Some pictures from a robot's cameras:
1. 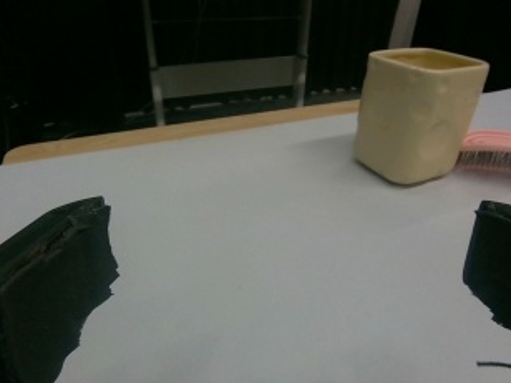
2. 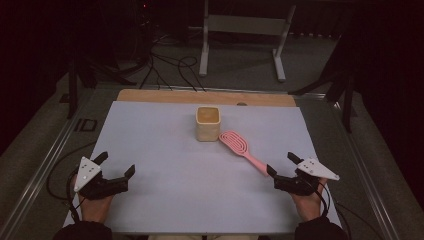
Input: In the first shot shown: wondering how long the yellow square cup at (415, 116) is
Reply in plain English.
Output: close to 142 millimeters
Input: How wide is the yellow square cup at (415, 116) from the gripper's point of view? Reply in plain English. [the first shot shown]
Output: About 101 millimeters.
